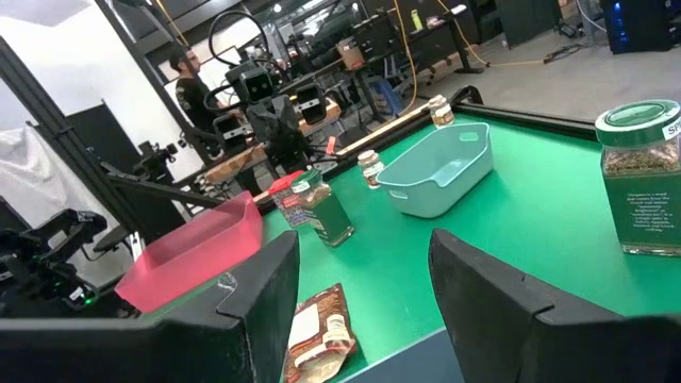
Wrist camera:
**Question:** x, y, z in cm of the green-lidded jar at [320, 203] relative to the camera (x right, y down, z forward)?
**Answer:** (-2.4, 1.9, 47.4)

